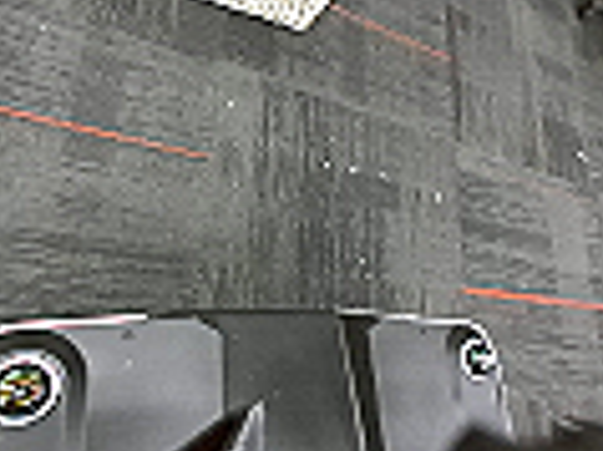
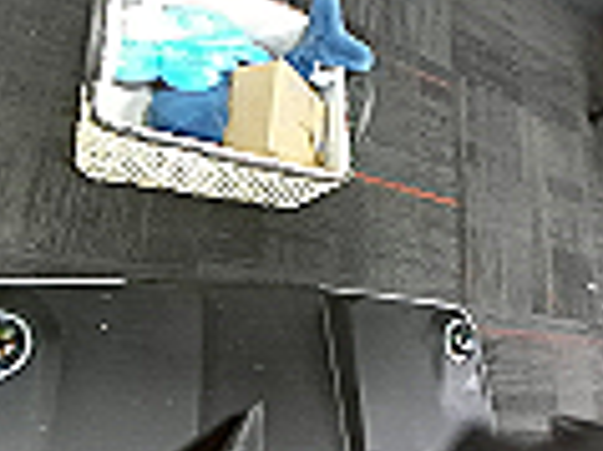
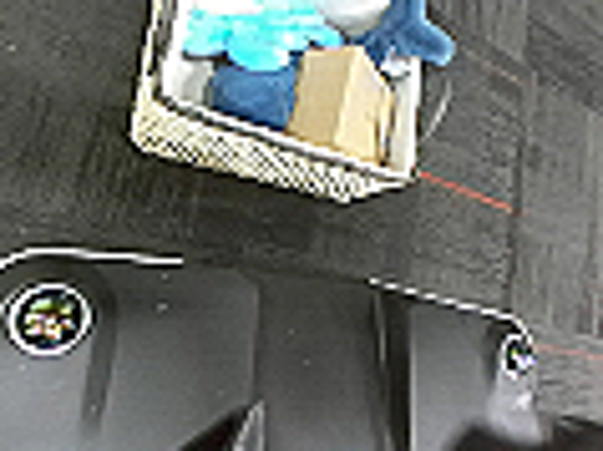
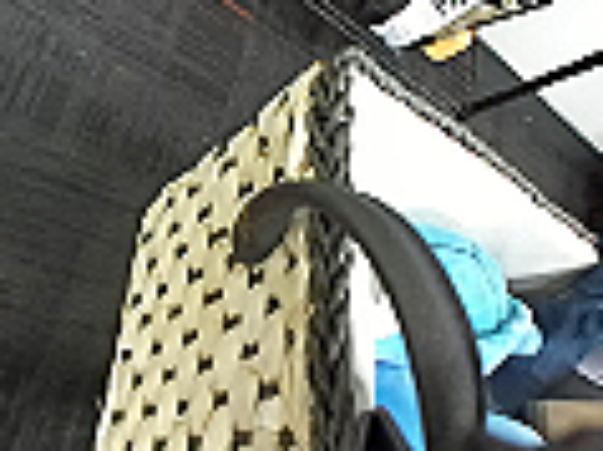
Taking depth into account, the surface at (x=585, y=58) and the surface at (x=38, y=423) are 104.3 cm apart.
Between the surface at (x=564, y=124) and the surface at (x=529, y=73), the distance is 29.1 cm.
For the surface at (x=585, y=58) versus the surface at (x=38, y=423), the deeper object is the surface at (x=585, y=58).
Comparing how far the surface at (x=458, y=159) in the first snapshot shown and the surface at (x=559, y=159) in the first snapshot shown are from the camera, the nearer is the surface at (x=458, y=159) in the first snapshot shown.
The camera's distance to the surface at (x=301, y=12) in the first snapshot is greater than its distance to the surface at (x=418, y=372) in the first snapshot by 33.1 cm.
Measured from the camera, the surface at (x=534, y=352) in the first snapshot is 110.5 cm away.
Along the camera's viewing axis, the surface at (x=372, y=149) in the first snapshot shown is 101.4 cm out.
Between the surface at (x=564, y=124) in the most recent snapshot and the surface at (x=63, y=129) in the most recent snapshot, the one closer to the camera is the surface at (x=63, y=129) in the most recent snapshot.
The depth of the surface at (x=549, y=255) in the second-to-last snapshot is 109.6 cm.
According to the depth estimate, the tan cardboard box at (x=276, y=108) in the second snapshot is 64.5 cm from the camera.
